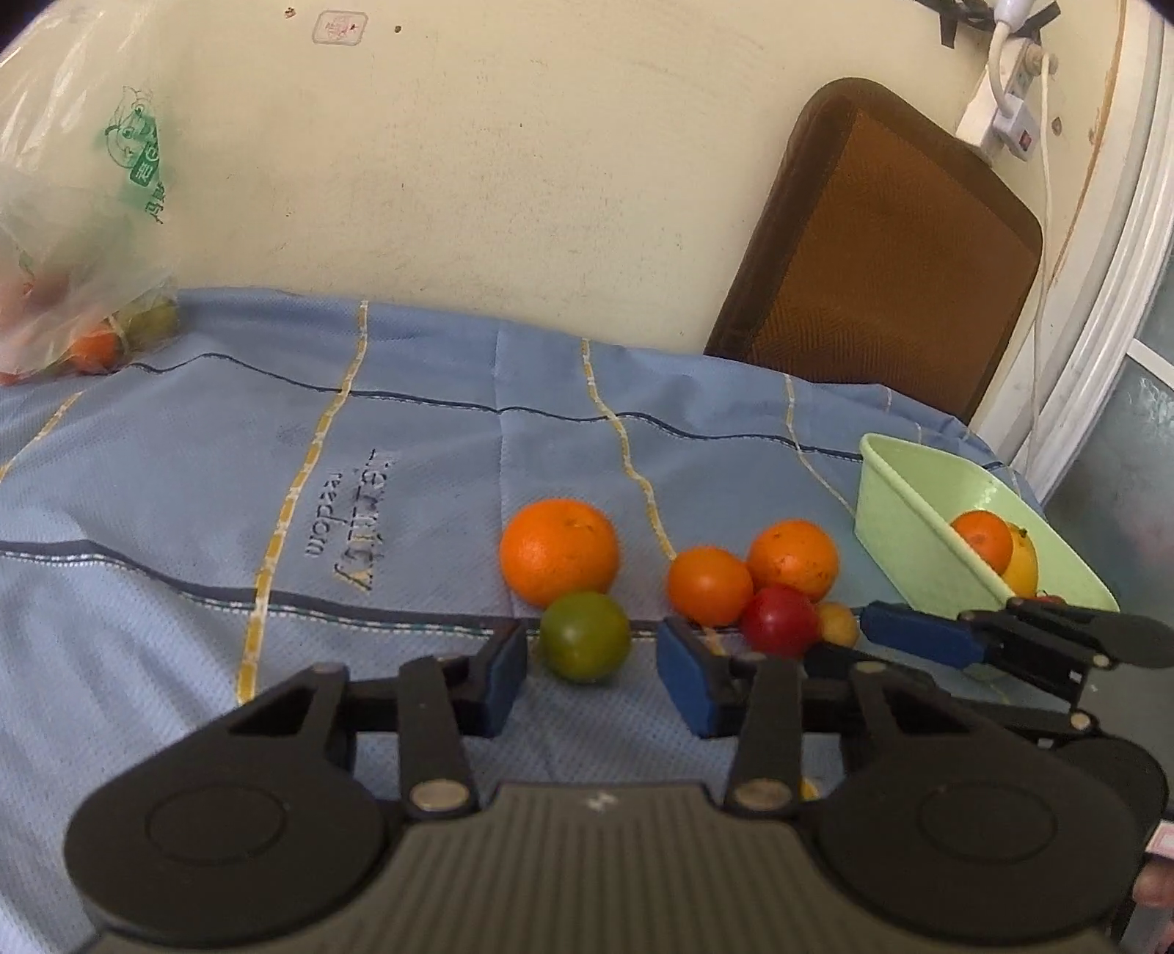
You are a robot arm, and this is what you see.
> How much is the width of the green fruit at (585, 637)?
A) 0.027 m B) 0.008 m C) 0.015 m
A)
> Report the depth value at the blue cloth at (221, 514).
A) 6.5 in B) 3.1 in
A)
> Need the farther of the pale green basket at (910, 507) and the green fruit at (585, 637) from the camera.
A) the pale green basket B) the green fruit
A)
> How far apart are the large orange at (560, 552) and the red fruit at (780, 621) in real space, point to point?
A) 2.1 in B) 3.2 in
B)
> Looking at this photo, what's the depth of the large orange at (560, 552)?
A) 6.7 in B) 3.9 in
A)
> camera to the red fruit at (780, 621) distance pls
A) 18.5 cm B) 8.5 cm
A)
